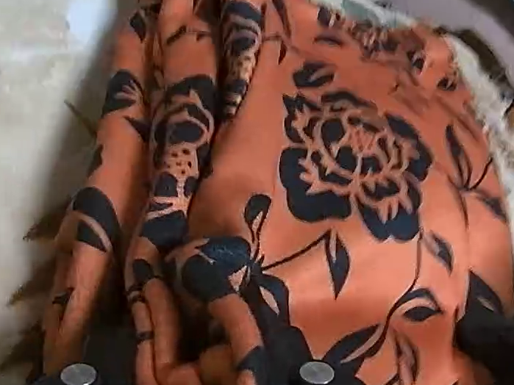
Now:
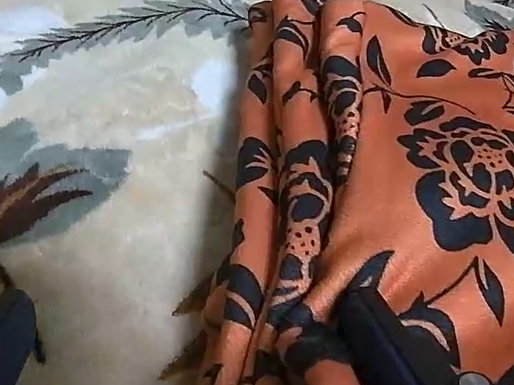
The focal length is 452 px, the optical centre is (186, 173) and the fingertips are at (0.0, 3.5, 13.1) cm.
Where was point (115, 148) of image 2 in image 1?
out of view
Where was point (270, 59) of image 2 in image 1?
[159, 0]
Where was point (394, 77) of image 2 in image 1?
[294, 33]
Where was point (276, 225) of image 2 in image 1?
[148, 150]
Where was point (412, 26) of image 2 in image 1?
[306, 0]
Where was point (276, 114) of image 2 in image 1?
[154, 52]
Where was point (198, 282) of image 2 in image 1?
[50, 208]
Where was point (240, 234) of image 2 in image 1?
[98, 160]
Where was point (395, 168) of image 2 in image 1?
[271, 127]
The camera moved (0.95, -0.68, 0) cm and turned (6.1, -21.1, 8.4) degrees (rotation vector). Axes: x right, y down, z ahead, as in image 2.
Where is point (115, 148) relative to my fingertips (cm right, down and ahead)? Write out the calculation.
In image 1: out of view, so can't triangulate
Depth by eye ≈ 19.3 cm
Right of the camera = (x - centre x) · depth / focal length = (115 - 186) · 19.3 / 452 = -3.0 cm
Down from the camera = (y - centre y) · depth / focal length = (148 - 173) · 19.3 / 452 = -1.1 cm
From the fingertips = (right, down, depth) - fingertips = (-3.0, -1.1, 19.3) - (0.0, 3.5, 13.1) = (-3.0, -4.6, 6.2) cm
Is that point where the fingertips would close? no
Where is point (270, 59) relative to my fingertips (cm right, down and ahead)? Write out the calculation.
In image 1: (159, 0)
Lens distortion: too large to triangulate
Depth by eye ≈ 21.1 cm
Right of the camera ≈ 4.1 cm
Down from the camera ≈ -5.5 cm
From the fingertips = (right, down, depth) - fingertips = (4.1, -5.5, 21.1) - (0.0, 3.5, 13.1) = (4.1, -9.0, 8.0) cm
Is that point where the fingertips would close? no
